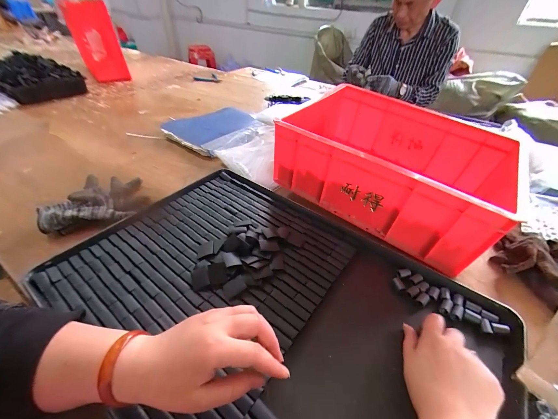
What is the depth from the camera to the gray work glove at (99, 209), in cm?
48.8
